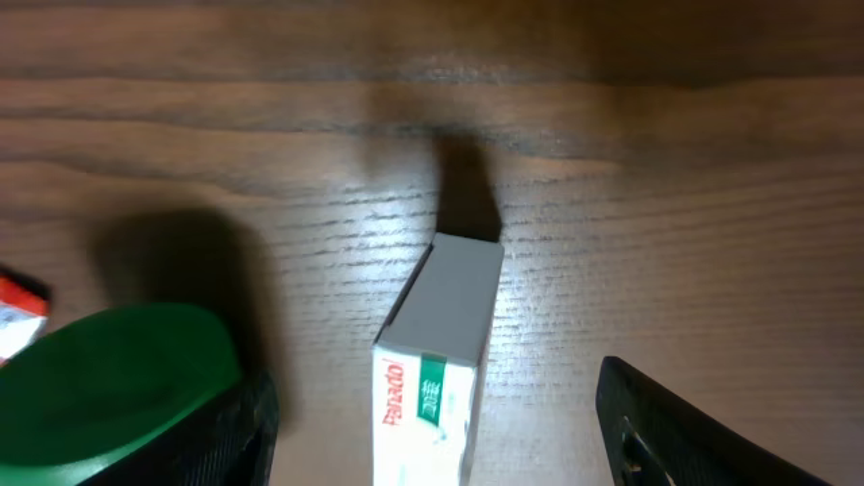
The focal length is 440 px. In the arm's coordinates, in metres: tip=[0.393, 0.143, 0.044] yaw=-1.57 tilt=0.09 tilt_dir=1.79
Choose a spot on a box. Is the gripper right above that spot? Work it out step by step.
Box: pixel (434, 336)
Spot straight below the gripper: (427, 401)
Error right in the picture ≈ 0.001 m
Error up in the picture ≈ 0.013 m
Picture right, in the arm's axes = (cos(yaw), sin(yaw)) = (cos(-1.57), sin(-1.57)) = (0.001, -1.000)
Picture up, in the arm's axes = (-sin(yaw), cos(yaw)) = (1.000, 0.001)
Move = error right · picture right + error up · picture up = 0.001 · (0.001, -1.000) + 0.013 · (1.000, 0.001) = (0.013, -0.001) m
New position = tip + move = (0.393, 0.143) + (0.013, -0.001) = (0.406, 0.142) m
Distance to move = √(0.013² + (-0.001)²) = 0.013 m
Lined up (within 0.02 m)? 0.013 < 0.02, so yes
